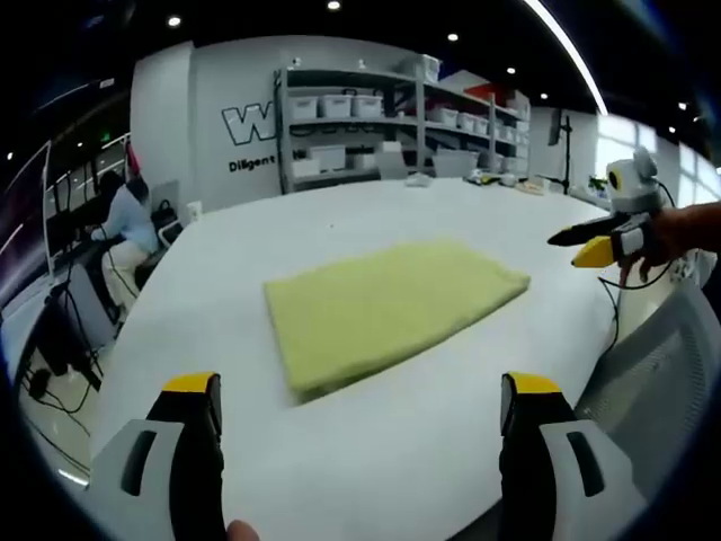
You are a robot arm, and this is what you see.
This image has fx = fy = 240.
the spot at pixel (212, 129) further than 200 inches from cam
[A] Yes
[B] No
B
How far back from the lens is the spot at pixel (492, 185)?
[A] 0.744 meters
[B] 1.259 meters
B
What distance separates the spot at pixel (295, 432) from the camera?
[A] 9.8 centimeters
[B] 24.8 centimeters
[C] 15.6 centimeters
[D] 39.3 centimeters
C
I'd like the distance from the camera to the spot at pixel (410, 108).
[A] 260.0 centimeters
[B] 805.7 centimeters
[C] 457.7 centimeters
A
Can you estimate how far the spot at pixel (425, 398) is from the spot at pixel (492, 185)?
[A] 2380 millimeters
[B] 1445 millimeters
B
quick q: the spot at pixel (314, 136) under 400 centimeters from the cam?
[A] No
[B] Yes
B
